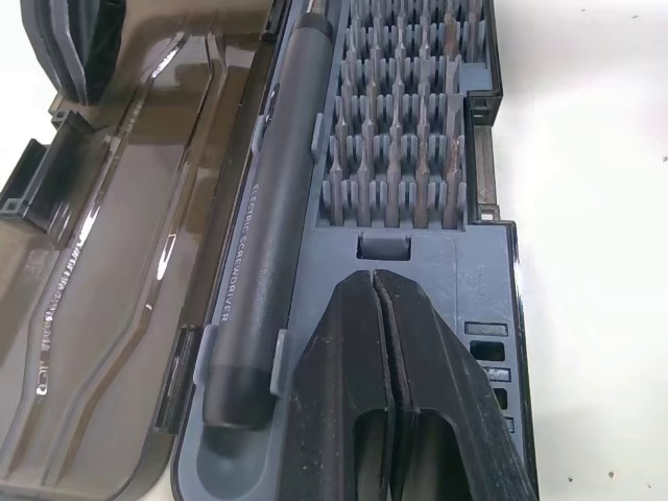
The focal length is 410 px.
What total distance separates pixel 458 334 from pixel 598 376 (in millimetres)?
35

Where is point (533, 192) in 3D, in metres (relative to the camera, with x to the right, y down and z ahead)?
(0.057, -0.017, 0.118)

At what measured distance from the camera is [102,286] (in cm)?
12.7

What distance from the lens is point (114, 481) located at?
0.098 m

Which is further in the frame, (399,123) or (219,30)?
(219,30)

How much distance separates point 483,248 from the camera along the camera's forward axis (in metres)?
0.103

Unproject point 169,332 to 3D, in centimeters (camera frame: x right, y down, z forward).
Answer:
(-4.5, 2.2, 11.2)

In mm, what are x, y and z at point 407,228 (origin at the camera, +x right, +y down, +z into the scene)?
(20, -7, 112)

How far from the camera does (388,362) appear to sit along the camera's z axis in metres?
0.065

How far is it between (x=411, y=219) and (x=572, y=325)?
0.048 m

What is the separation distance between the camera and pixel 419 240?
0.346ft

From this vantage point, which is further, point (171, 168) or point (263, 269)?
point (171, 168)

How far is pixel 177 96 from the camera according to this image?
15.6 cm

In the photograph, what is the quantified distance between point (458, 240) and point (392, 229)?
1.7 centimetres

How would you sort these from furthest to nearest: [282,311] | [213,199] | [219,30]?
[219,30]
[213,199]
[282,311]

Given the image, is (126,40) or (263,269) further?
(126,40)

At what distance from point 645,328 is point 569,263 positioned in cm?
2.3

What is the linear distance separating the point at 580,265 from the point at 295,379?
0.084 metres

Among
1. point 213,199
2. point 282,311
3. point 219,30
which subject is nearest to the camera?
point 282,311

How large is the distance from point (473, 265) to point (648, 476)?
2.25 inches

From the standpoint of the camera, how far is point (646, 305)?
0.337ft

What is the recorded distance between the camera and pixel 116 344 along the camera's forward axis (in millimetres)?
114

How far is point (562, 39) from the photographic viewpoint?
14.7cm
